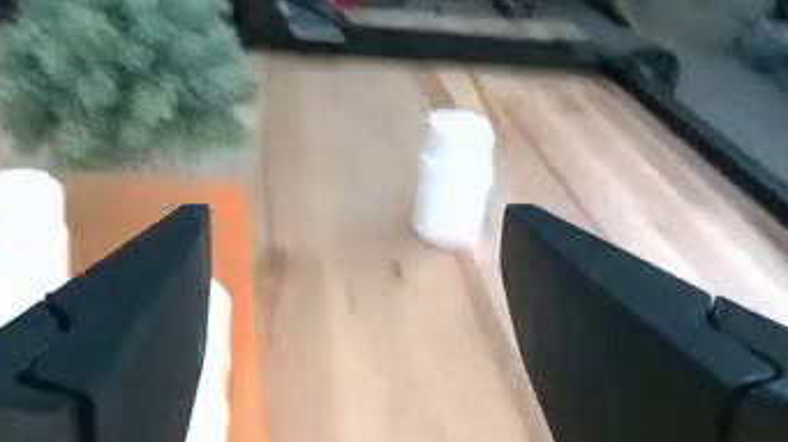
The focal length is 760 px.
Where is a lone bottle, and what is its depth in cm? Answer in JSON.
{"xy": [454, 177], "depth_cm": 43.3}
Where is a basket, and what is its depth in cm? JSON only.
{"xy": [227, 248], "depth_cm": 32.9}
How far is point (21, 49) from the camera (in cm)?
38.5
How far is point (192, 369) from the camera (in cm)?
9.2
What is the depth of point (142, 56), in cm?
38.3
